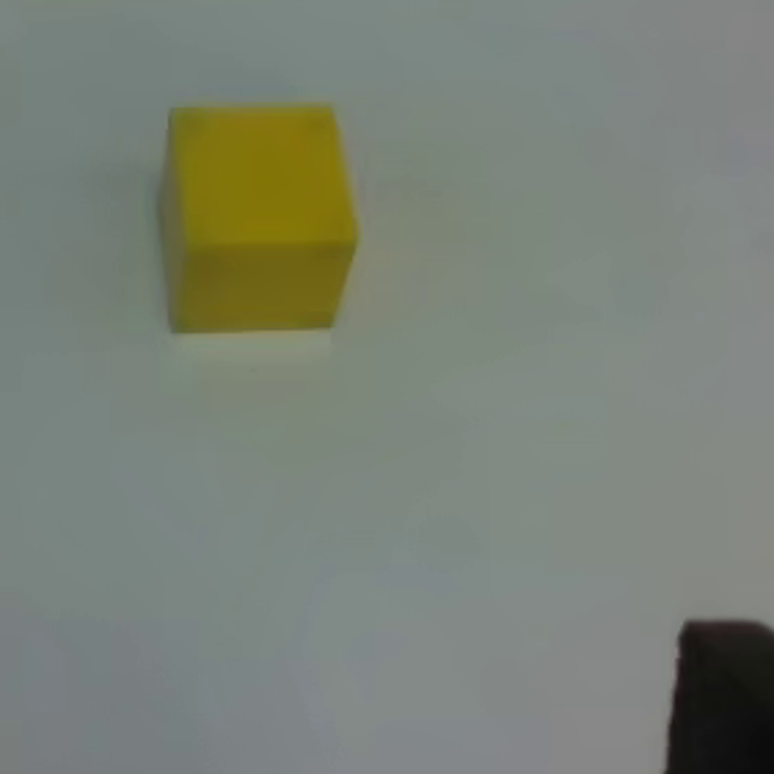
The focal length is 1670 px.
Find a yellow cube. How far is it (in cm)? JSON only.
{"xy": [257, 191], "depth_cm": 37.7}
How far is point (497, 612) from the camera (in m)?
0.367
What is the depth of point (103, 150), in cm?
43.0
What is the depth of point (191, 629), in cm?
35.9
